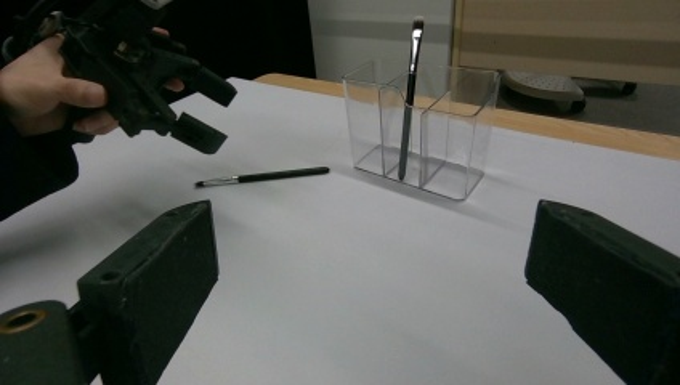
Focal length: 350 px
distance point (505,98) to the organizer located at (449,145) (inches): 71.4
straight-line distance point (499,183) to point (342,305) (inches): 7.7
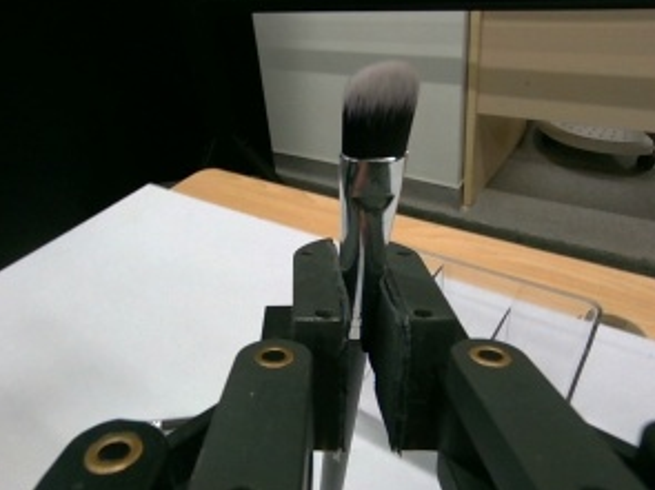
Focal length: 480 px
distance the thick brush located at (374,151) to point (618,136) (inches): 74.1
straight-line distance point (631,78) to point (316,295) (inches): 54.5
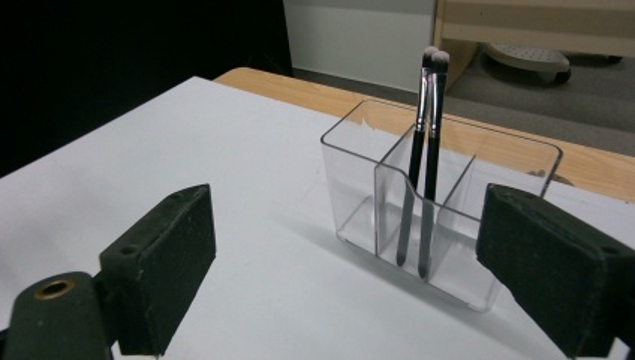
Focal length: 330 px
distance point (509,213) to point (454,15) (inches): 54.7
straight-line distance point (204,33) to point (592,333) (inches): 56.3
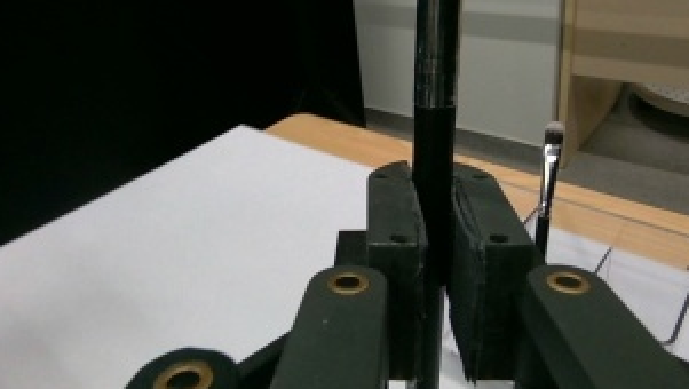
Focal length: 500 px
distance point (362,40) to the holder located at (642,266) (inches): 65.0
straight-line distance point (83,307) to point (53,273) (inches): 2.7
